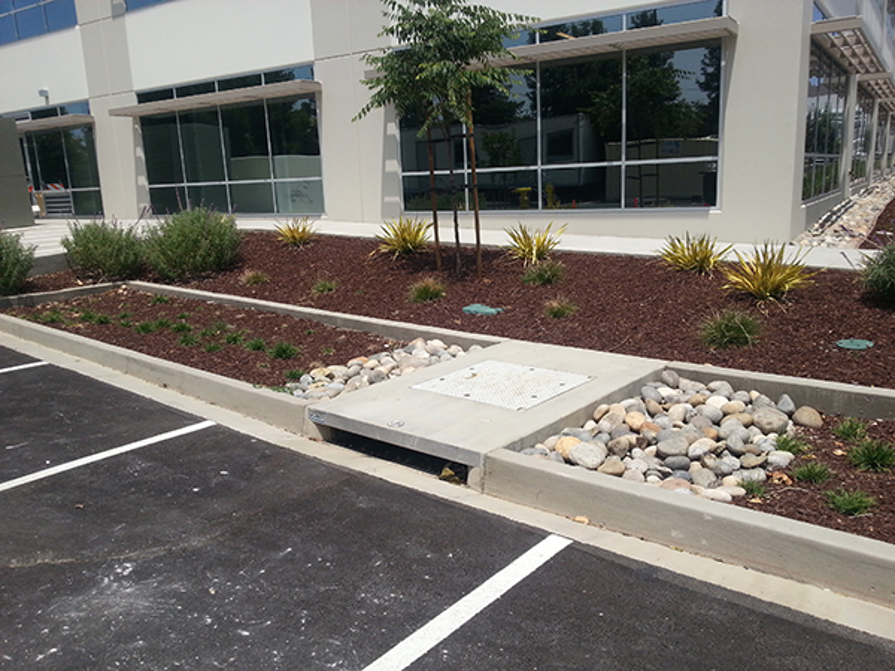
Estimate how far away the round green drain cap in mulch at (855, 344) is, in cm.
723.0
